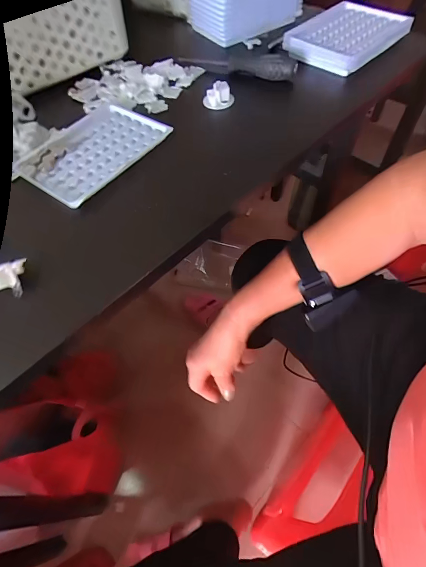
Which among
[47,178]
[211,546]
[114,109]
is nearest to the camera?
[47,178]

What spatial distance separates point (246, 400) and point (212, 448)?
179 mm

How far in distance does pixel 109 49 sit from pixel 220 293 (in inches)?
30.86

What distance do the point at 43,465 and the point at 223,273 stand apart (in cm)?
71.2

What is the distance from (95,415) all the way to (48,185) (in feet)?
1.707

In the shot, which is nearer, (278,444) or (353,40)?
(353,40)

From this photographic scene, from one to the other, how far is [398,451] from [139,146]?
1.140 feet

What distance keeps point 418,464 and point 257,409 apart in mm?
828

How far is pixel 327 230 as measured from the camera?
0.346 meters

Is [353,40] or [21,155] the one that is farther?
[353,40]

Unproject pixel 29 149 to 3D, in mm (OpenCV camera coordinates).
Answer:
(-178, -130, 316)

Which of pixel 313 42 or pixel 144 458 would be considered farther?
pixel 144 458

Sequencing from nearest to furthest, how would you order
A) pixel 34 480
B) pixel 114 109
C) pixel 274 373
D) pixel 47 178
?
pixel 47 178, pixel 114 109, pixel 34 480, pixel 274 373

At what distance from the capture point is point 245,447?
3.273 feet

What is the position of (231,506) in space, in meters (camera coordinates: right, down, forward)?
(0.042, 0.495, 0.725)

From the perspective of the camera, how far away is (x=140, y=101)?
14.27 inches

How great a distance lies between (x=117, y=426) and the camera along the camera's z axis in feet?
2.357

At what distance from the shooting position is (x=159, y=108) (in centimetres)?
35.8

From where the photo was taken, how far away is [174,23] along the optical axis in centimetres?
48.6

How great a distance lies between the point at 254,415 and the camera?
1004mm

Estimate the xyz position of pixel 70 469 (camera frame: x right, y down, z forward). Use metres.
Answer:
(-0.285, 0.373, 0.655)

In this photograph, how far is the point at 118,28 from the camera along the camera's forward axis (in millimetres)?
392

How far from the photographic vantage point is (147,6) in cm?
47.9
